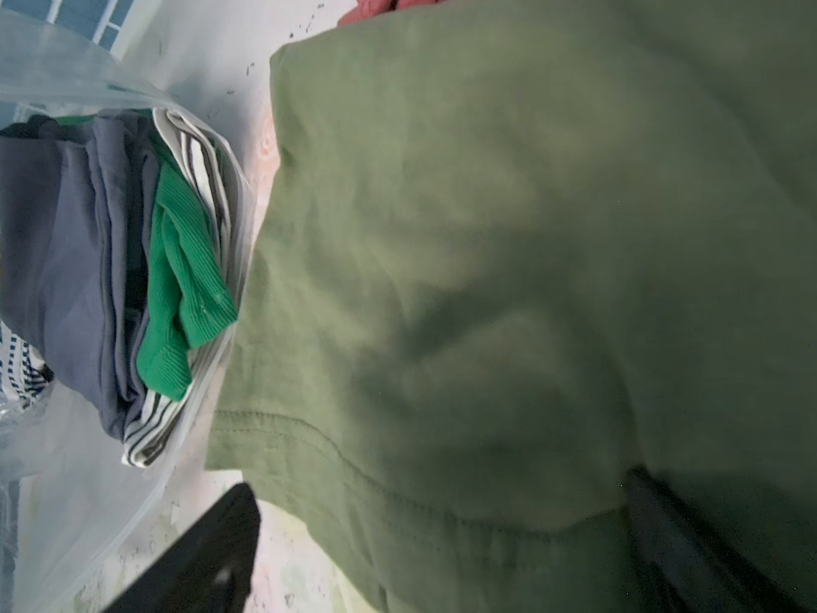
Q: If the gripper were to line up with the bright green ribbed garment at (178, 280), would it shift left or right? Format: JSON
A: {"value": "left"}
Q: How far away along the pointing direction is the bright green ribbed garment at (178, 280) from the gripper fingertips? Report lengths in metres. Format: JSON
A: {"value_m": 0.137}
